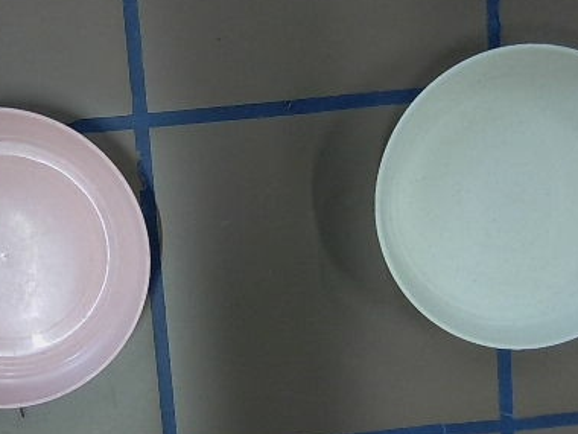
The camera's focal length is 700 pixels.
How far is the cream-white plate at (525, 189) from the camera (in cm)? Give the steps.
Physical size ≈ 20.2 cm
Edge pixels: (526, 44), (526, 347)
Size in the image = 347 - 44 = 303 px
Distance = focal length * physical size / size in the image = 700 * 20.2 / 303 = 46.7 cm
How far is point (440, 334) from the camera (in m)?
0.501
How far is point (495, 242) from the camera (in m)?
0.487
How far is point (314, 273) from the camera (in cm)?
49.5
